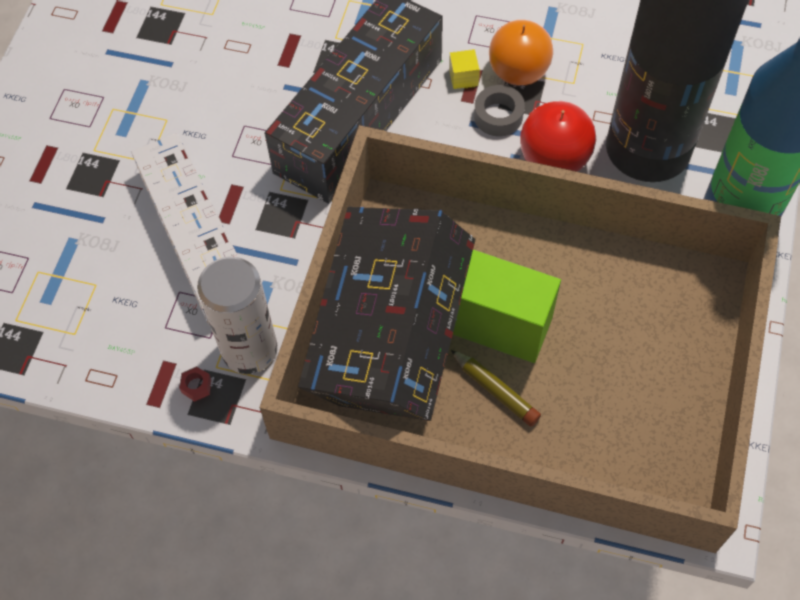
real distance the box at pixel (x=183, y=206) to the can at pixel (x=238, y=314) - 19.6 centimeters
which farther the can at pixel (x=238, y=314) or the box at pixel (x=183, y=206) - The box
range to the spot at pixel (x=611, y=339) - 105.6 centimeters
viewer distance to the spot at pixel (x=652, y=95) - 102.6 centimeters
